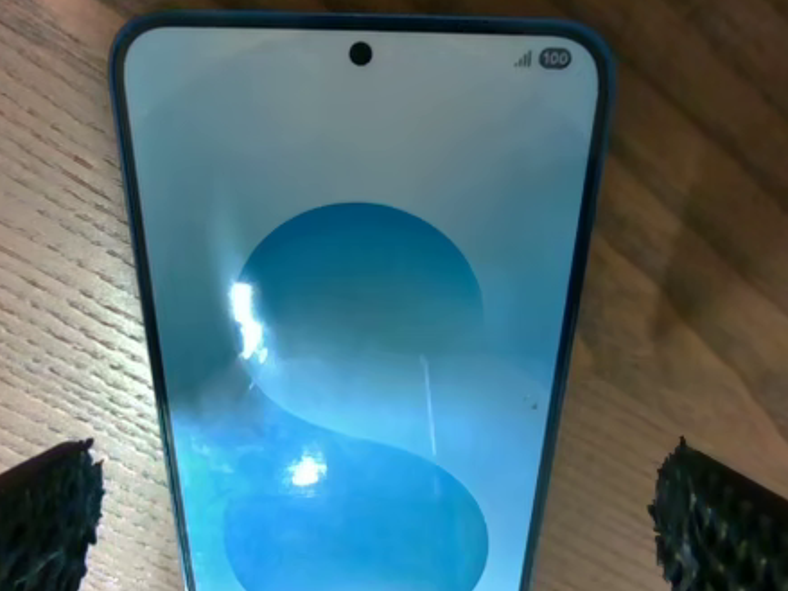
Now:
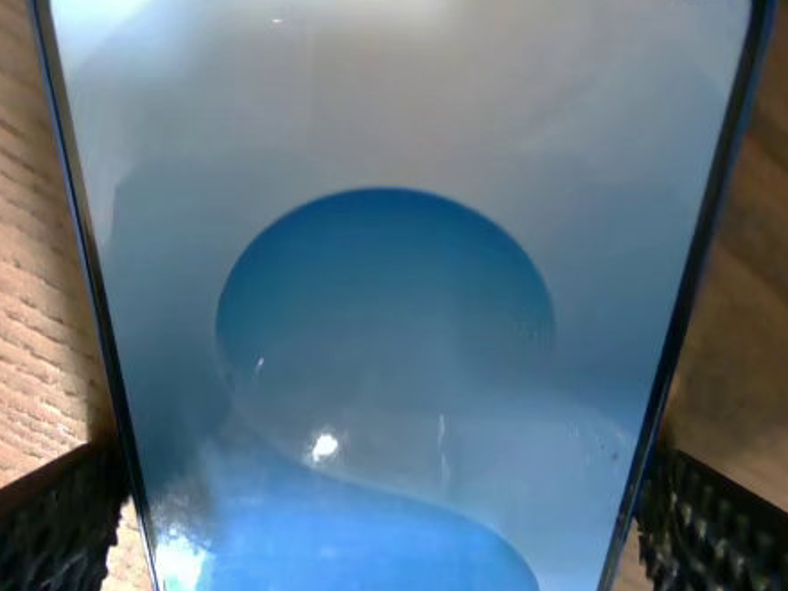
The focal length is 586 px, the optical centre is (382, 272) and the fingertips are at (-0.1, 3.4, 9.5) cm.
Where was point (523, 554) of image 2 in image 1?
[469, 489]
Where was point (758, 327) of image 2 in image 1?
[641, 307]
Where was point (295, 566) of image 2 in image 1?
[288, 503]
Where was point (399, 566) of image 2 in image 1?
[371, 502]
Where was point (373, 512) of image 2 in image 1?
[351, 457]
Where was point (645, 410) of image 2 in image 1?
[553, 367]
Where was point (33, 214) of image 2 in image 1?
[94, 224]
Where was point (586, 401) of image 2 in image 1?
[508, 360]
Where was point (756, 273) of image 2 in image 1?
[636, 266]
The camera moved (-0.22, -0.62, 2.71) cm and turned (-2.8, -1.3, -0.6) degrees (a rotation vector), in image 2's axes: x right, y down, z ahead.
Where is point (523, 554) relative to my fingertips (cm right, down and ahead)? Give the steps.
Match in image 1: (469, 489)
Lens distortion: small
With the camera's turn undone = (469, 489) rotated by (2.8, 1.3, 0.6) degrees = (479, 459)
Shift in y = 459 - 554 = -95 px
Pixels from centre = 459 - 272 = 187 px
Depth = (focal length * move down - pixels from centre * move ahead) / shift = (586 * (-0.62) - 187 * 2.71) / (-95) = (-363.32 - 506.77) / (-95) = -870.09 / (-95) = 9.2 cm
Right of the camera = (x - centre x) * depth / focal length = (523 - 382) * 9.2 / 586 = 2.2 cm
Down from the camera = (y - centre y) * depth / focal length = (554 - 272) * 9.2 / 586 = 4.4 cm
From the fingertips = (right, down, depth) - fingertips = (2.2, 4.4, 9.2) - (-0.1, 3.4, 9.5) = (2.3, 1.0, -0.3) cm
Would closing now pinch that exact spot? maybe
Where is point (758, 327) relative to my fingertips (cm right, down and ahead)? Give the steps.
Match in image 1: (641, 307)
Lens distortion: small
With the camera's turn undone = (641, 307) rotated by (2.8, 1.3, 0.6) degrees = (656, 281)
Shift in x = 656 - 758 = -102 px
Pixels from centre = 656 - 382 = 274 px
Depth = (focal length * move right - pixels from centre * move ahead) / shift = (586 * (-0.22) - 274 * 2.71) / (-102) = (-128.92 - 742.54) / (-102) = -871.46 / (-102) = 8.5 cm
Right of the camera = (x - centre x) * depth / focal length = (758 - 382) * 8.5 / 586 = 5.5 cm
Down from the camera = (y - centre y) * depth / focal length = (327 - 272) * 8.5 / 586 = 0.8 cm
From the fingertips = (right, down, depth) - fingertips = (5.5, 0.8, 8.5) - (-0.1, 3.4, 9.5) = (5.6, -2.6, -1.0) cm
Would closing now pinch that exact spot? no
